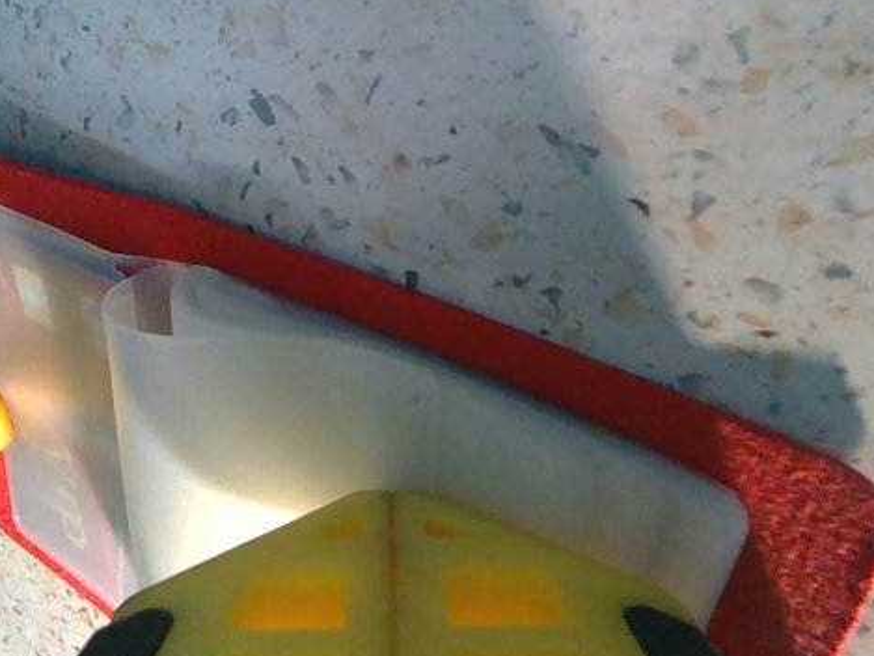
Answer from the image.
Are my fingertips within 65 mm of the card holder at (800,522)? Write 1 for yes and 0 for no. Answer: 1
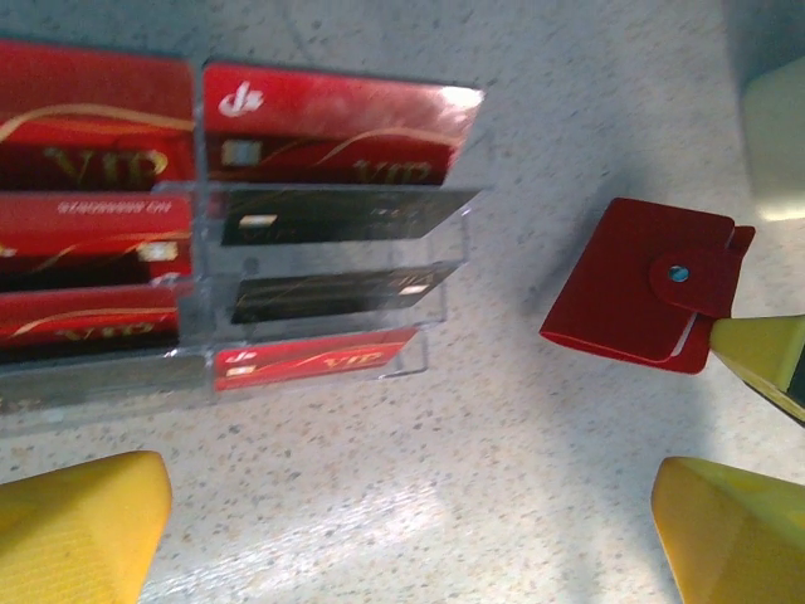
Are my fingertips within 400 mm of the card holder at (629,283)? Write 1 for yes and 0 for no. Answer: 1
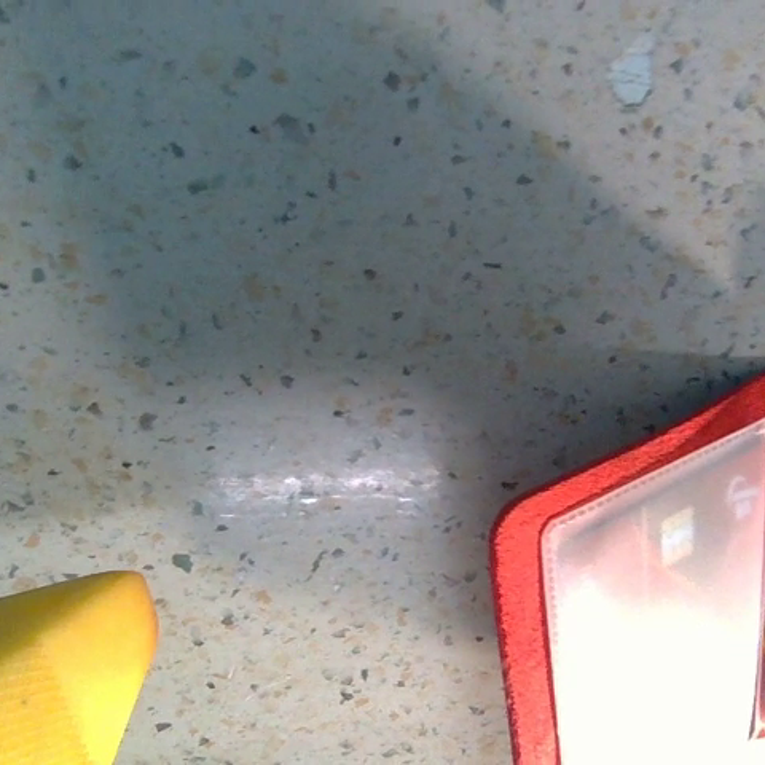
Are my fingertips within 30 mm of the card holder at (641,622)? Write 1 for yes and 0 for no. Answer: 0
